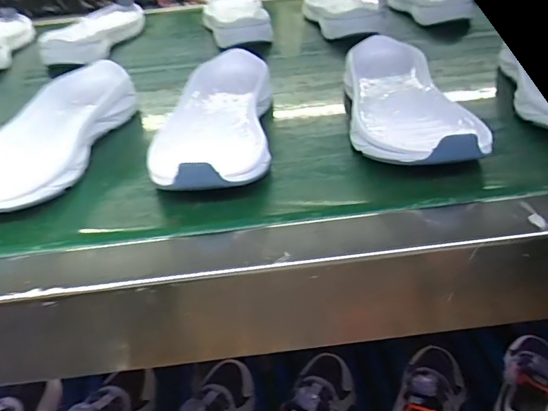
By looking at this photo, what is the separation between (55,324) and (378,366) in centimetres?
48.2

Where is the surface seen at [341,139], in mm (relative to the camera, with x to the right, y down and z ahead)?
(54, -53, 361)

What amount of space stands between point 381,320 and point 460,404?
6.33 inches

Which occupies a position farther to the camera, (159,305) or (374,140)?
(159,305)

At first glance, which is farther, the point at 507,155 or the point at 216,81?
the point at 216,81

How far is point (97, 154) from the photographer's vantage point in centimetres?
38.7

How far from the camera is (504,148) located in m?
0.33

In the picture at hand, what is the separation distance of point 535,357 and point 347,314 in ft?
0.87

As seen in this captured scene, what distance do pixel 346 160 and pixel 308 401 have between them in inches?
12.00

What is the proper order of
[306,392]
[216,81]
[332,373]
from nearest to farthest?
1. [216,81]
2. [306,392]
3. [332,373]

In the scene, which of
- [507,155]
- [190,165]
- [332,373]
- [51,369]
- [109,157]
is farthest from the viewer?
[51,369]

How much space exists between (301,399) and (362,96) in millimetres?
339

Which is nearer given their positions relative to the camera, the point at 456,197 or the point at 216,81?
the point at 456,197

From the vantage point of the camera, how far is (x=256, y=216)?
299 mm

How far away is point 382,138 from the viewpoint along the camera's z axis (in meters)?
0.33

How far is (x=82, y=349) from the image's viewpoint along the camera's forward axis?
68.7 cm

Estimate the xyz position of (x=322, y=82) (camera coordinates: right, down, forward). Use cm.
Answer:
(4.9, -12.4, 45.5)

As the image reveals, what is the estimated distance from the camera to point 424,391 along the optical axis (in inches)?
19.38

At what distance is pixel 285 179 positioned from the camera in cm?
32.8

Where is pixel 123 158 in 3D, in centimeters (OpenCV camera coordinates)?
(-12.6, -3.9, 38.1)

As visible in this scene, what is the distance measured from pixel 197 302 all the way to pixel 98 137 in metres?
0.37

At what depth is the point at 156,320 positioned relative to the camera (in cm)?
70.3

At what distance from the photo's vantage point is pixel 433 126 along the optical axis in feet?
1.10
